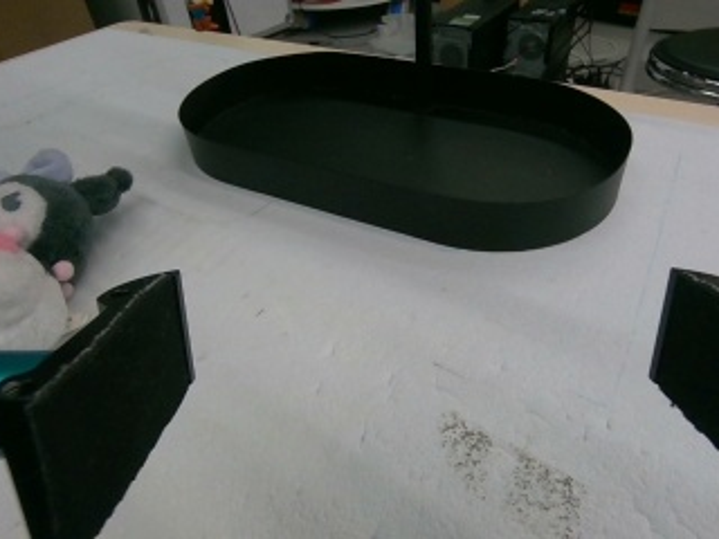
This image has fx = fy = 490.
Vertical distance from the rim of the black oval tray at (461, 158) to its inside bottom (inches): 1.1
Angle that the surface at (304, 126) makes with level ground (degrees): 1
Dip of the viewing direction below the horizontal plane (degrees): 42
